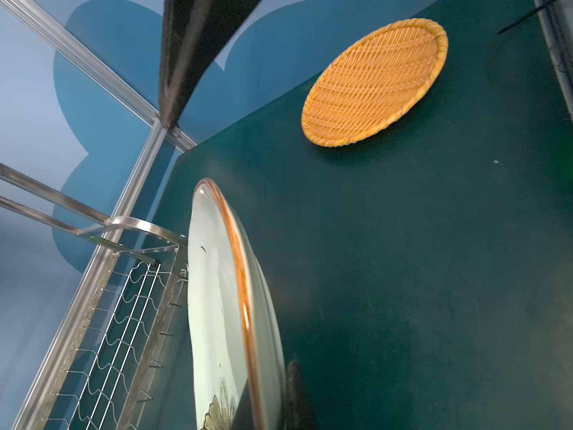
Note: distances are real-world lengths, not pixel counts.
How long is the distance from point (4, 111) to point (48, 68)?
0.404 ft

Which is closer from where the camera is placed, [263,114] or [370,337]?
[370,337]

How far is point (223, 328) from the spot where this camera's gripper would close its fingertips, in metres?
0.064

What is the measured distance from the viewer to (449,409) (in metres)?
0.162

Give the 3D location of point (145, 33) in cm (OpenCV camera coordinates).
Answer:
(-28.6, -34.1, 49.0)

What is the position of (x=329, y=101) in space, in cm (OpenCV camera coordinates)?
(6.1, -15.3, 36.8)

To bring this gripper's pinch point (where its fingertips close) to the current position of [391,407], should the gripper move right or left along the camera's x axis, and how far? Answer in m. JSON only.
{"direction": "right", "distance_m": 0.085}

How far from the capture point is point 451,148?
25.0 cm

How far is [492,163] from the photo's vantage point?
224mm

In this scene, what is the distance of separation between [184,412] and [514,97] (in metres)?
0.464

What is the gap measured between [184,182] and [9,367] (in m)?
0.444

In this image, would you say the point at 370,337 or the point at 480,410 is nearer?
the point at 480,410

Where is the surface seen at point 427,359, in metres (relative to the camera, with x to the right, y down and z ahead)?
(0.105, 0.101, 0.180)

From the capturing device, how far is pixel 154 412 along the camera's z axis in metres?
0.294

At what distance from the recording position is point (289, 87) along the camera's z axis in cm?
53.5

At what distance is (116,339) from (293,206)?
0.414 m

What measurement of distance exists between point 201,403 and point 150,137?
60.3 cm

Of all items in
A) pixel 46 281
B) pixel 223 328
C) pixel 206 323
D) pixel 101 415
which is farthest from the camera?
pixel 46 281

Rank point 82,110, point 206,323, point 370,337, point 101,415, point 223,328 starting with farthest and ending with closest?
point 82,110, point 101,415, point 370,337, point 206,323, point 223,328

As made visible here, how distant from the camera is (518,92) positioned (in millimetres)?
242

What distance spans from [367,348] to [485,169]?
17.8 cm

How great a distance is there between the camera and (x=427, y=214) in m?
0.231

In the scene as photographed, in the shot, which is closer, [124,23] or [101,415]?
[101,415]

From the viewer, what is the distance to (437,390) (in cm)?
16.9

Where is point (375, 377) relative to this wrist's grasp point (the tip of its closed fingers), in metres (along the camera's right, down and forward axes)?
(0.078, 0.066, 0.100)

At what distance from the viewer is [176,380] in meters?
0.300

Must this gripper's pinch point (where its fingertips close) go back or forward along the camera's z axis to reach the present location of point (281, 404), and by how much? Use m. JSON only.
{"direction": "back", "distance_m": 0.025}
